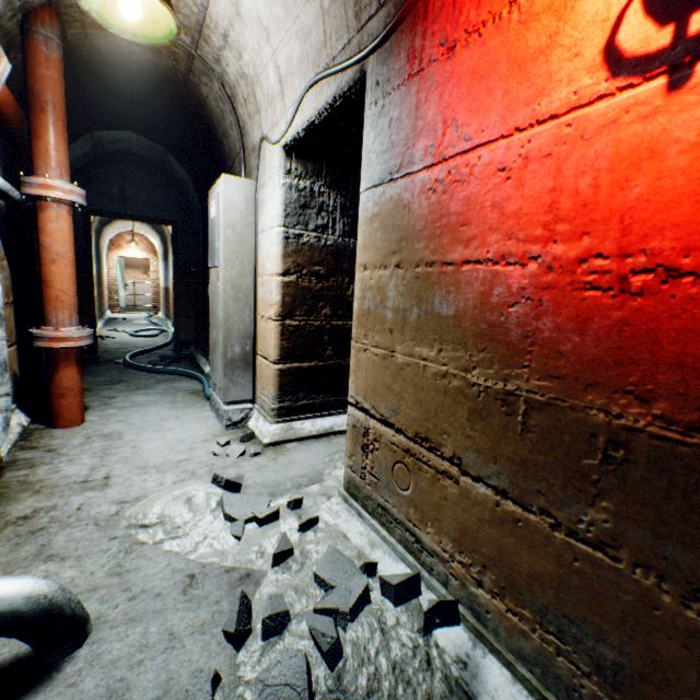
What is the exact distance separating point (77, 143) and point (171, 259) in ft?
15.3

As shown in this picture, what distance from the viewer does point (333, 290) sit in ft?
9.17

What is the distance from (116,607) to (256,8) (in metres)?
3.03

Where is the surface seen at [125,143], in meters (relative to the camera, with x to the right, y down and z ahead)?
(-3.13, -2.87, 4.88)

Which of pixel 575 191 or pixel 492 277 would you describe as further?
pixel 492 277

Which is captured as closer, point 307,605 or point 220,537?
point 307,605

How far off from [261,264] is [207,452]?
4.85ft

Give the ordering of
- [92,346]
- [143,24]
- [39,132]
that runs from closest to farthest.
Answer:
[143,24], [39,132], [92,346]

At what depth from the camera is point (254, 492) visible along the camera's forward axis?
2.01 metres

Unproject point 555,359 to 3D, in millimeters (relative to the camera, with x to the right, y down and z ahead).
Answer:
(505, 23, 861)

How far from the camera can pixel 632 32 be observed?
71cm

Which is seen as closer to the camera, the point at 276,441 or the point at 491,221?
the point at 491,221

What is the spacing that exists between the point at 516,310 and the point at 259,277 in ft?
7.56

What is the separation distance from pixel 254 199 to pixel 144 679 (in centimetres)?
276

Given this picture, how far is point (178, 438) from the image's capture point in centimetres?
268

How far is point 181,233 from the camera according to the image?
5.81 meters

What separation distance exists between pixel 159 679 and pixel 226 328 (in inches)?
84.5

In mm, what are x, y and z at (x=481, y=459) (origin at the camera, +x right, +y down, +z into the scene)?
(398, 332, 1056)

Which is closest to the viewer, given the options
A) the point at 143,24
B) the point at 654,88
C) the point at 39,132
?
the point at 654,88

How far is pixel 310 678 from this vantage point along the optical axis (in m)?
0.98

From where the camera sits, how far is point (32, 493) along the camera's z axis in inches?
74.1

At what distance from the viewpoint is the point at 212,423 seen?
2998 mm

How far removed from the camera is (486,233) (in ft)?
3.34
